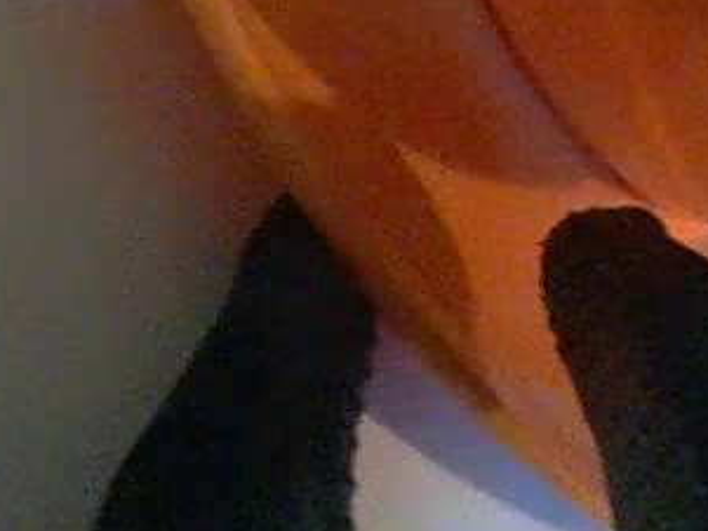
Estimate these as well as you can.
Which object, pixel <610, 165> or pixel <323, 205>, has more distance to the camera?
pixel <610, 165>
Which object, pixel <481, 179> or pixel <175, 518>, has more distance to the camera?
pixel <481, 179>
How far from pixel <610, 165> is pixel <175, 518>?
9.7 centimetres
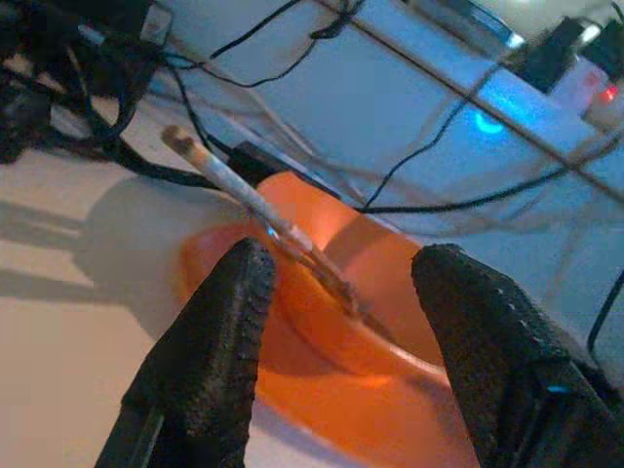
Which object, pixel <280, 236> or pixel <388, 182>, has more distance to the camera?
pixel <388, 182>
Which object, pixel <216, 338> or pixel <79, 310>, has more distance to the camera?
pixel <79, 310>
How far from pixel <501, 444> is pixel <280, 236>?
11.7 centimetres
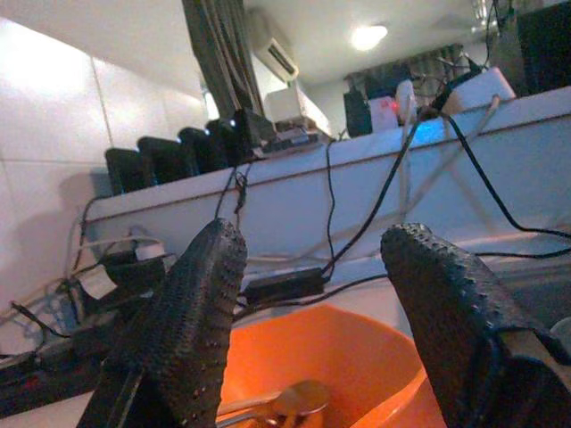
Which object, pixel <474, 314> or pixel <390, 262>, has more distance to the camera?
pixel <390, 262>
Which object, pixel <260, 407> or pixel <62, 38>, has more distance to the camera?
pixel <62, 38>
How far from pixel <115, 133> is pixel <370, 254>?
69.0 centimetres
